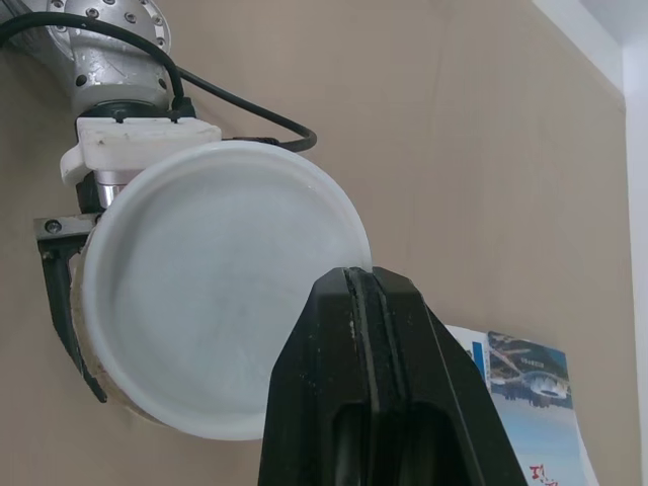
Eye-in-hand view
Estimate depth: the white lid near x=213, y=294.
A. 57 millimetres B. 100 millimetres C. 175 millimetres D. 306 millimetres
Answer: B.
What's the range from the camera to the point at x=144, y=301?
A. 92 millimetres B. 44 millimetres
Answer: A.
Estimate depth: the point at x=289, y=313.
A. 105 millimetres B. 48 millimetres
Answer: A.
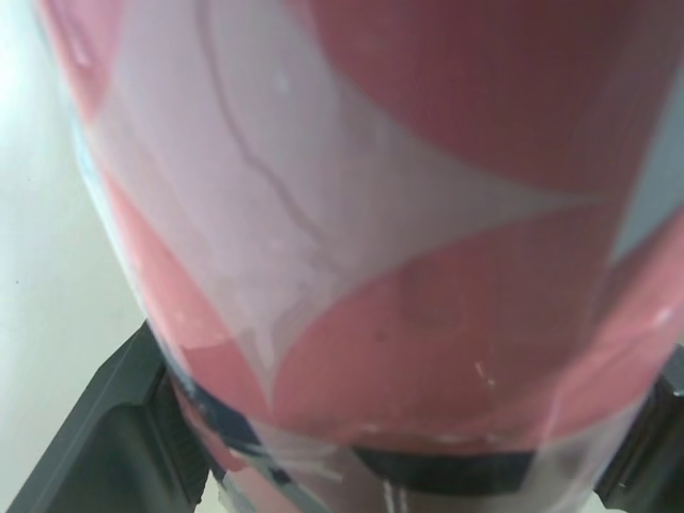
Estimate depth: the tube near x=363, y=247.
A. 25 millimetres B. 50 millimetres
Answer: B.
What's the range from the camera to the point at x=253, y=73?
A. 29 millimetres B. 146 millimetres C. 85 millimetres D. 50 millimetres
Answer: C.
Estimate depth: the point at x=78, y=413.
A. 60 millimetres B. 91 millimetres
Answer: A.
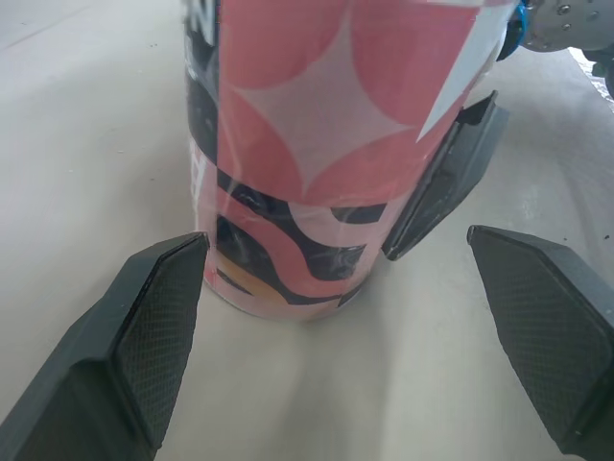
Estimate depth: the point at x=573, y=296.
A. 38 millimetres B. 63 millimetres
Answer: B.
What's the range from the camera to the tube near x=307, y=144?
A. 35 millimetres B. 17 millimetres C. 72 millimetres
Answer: C.
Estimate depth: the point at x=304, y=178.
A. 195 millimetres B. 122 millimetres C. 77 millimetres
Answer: C.
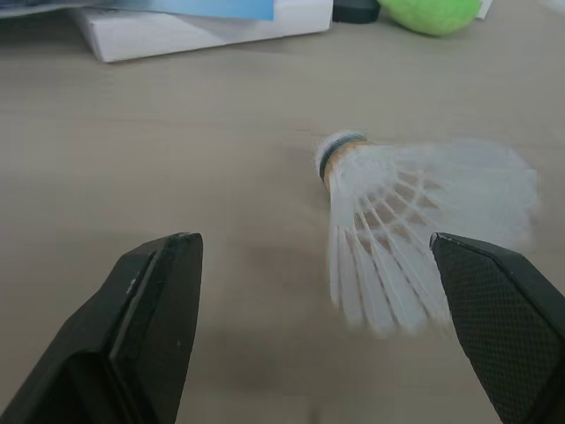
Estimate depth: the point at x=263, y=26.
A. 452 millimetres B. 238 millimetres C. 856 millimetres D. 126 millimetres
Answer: B.
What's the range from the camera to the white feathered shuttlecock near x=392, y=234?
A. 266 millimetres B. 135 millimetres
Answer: B.
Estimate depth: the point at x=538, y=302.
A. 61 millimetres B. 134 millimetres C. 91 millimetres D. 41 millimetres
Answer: A.
